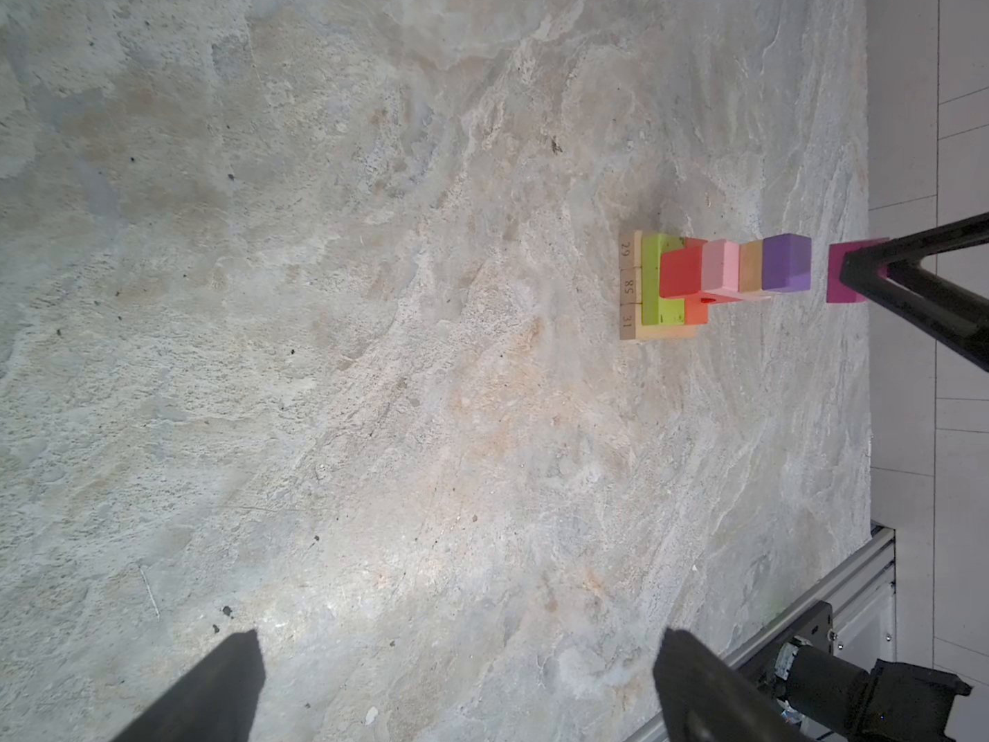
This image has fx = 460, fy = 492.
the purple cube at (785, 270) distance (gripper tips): 295 mm
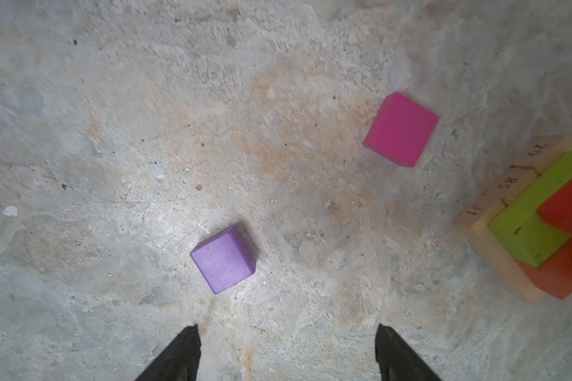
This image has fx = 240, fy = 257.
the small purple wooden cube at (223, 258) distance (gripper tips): 66 mm
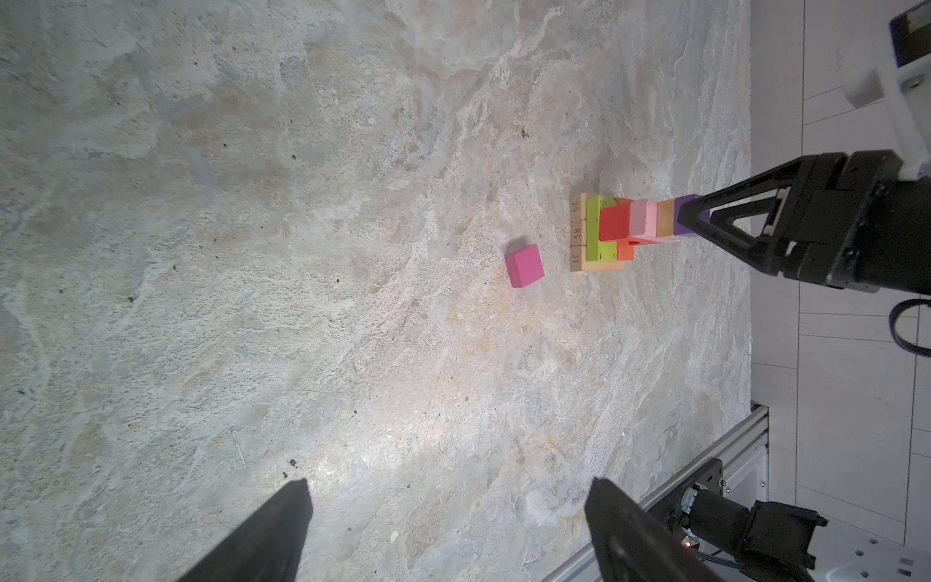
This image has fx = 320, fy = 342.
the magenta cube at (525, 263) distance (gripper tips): 234 mm
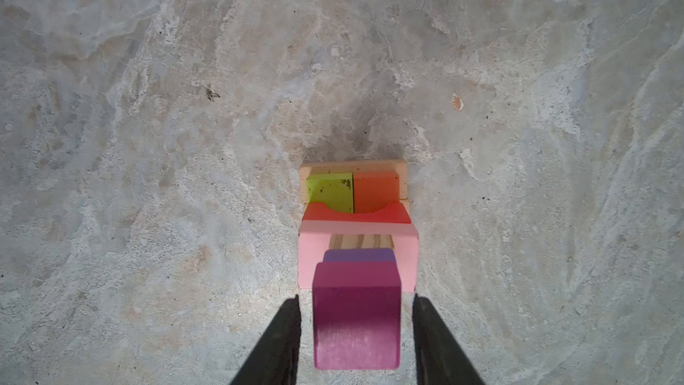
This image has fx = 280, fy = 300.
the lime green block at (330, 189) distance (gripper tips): 92 mm
